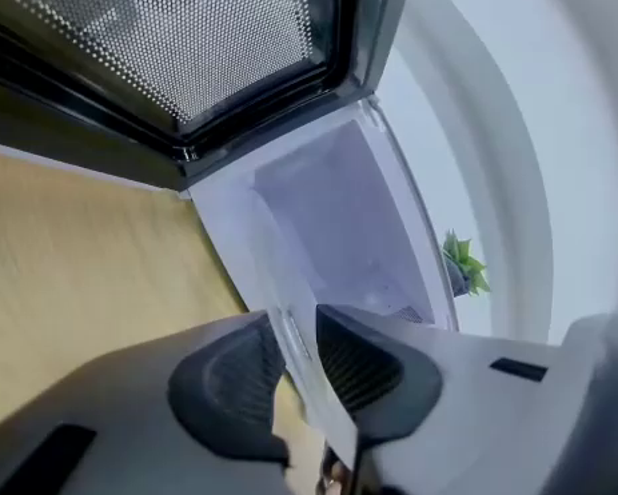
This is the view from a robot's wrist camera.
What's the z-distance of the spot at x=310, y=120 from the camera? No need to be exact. 0.18m
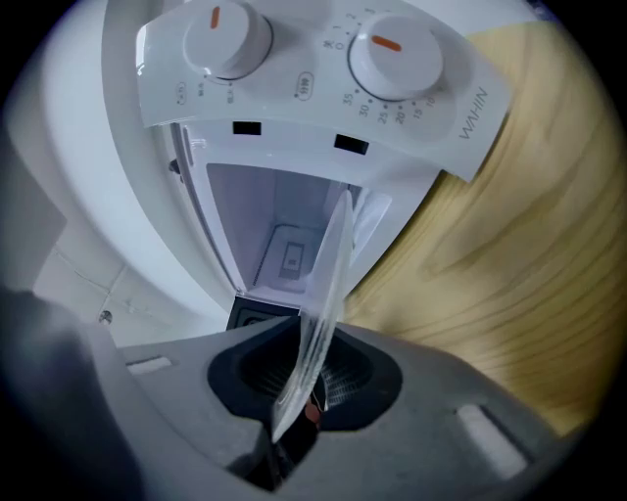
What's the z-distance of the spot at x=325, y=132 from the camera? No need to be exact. 0.09m
